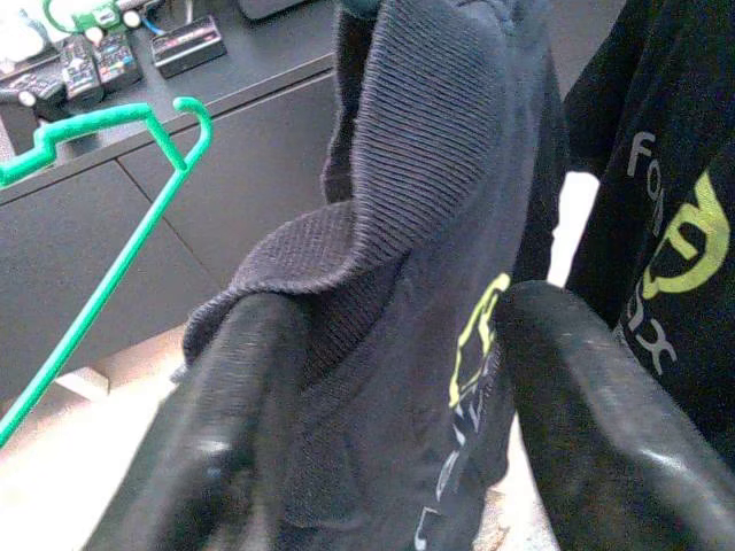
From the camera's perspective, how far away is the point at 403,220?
0.083 m

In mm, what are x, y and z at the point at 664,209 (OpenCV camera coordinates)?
(167, -37, 262)

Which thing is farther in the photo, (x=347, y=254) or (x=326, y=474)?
(x=326, y=474)

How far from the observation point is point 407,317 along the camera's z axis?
0.345 ft

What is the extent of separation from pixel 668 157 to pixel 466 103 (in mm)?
221

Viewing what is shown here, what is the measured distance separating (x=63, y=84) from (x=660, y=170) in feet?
2.404

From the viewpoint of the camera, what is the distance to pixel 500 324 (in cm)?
9.4

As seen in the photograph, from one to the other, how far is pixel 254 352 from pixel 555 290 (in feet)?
0.184

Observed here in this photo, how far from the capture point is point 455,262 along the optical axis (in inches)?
4.53

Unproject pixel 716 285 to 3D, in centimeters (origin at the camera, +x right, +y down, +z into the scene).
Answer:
(16.9, 0.5, 22.5)

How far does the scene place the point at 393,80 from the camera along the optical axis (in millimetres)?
82

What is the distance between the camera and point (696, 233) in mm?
233

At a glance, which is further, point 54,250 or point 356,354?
point 54,250

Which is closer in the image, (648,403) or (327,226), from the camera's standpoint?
(648,403)

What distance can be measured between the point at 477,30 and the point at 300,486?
10.6cm

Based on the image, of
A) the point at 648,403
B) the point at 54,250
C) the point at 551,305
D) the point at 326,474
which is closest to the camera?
the point at 648,403

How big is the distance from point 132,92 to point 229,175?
168 millimetres

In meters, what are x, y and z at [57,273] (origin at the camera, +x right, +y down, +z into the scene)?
(-0.445, 0.000, 0.656)

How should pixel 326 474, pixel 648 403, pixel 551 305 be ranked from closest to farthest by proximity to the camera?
pixel 648 403 → pixel 551 305 → pixel 326 474

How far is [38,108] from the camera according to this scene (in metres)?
0.537

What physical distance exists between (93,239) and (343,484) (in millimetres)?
646

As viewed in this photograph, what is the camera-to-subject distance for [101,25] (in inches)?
28.68

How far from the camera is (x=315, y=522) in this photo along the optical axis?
0.117 m
